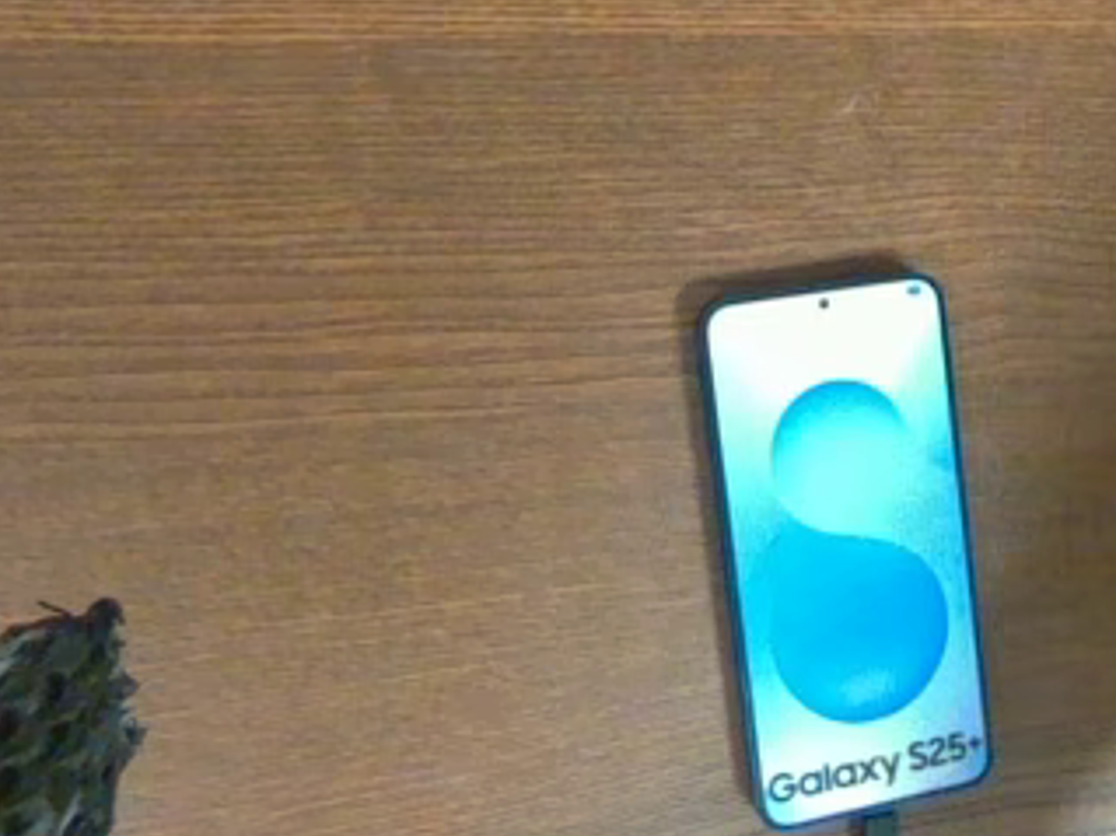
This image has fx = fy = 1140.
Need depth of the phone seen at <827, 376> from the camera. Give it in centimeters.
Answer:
33.1 centimeters.
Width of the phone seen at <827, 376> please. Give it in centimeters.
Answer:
I'd say 7.5 centimeters.
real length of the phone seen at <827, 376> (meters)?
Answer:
around 0.156 meters
